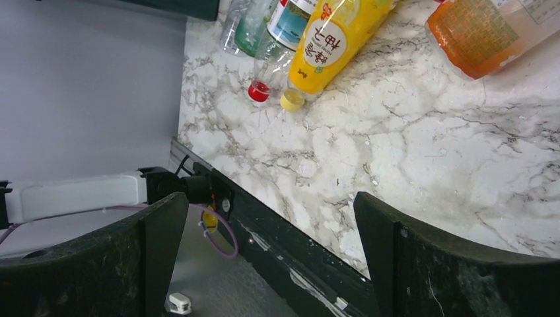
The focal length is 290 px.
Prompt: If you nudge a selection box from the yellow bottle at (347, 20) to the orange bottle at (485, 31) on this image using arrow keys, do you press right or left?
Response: right

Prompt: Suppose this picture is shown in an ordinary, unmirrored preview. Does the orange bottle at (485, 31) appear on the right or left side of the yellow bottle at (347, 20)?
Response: right

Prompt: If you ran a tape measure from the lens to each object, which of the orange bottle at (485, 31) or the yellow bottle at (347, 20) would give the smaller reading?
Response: the orange bottle

